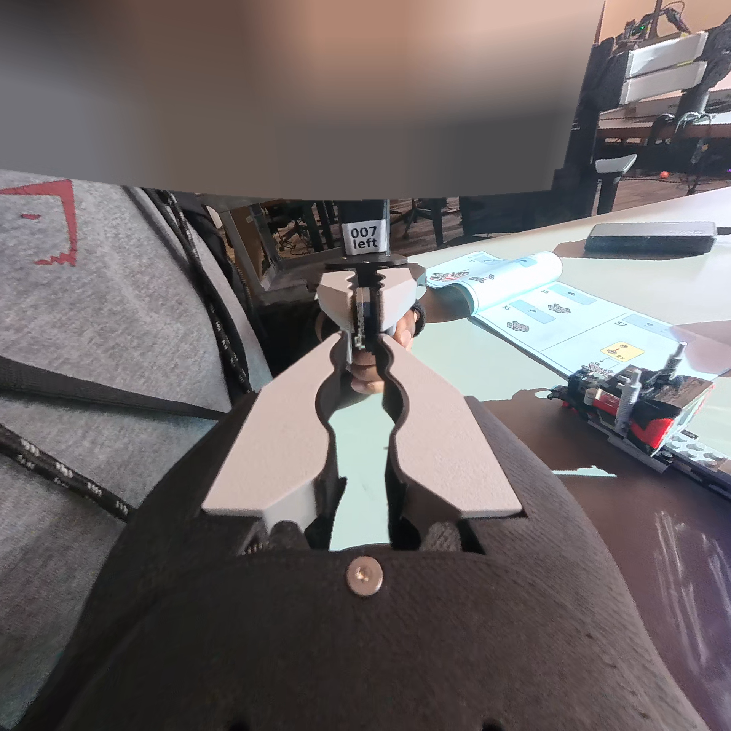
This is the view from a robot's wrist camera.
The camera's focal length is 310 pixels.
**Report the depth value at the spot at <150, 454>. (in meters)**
0.146 meters

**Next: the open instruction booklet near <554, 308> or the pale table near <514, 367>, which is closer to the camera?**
The pale table

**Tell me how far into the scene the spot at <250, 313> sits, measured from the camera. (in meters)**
0.325 meters

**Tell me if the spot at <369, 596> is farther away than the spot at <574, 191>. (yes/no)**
No

